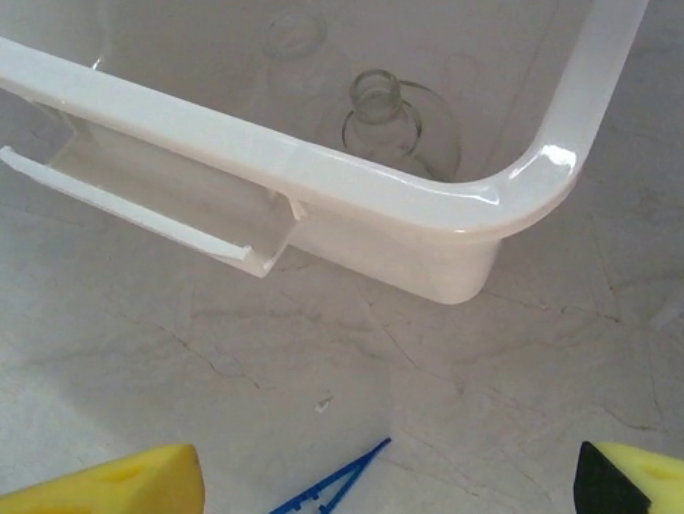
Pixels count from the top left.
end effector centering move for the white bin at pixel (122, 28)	left by 125 millimetres and up by 59 millimetres
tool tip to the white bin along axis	214 millimetres
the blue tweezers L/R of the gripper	left
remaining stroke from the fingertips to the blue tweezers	135 millimetres
